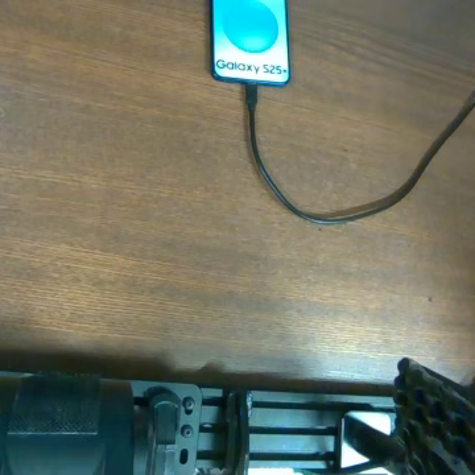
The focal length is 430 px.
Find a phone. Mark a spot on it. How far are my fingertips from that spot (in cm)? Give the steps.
Where the fingertips would meet: pixel (193, 390), depth ≈ 9.5 cm
Phone: pixel (251, 38), depth ≈ 39.5 cm
Ahead = object depth − fingertip depth = 39.5 − 9.5 = 30.0 cm
Right of the fingertips ≈ 5.1 cm
Down from the fingertips ≈ -21.8 cm
Distance = √(ahead² + right² + down²) = √(30.0² + 5.1² + (-21.8)²) = 37.4 cm
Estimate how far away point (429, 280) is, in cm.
42.3
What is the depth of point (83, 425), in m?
0.180
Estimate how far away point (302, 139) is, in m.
0.406
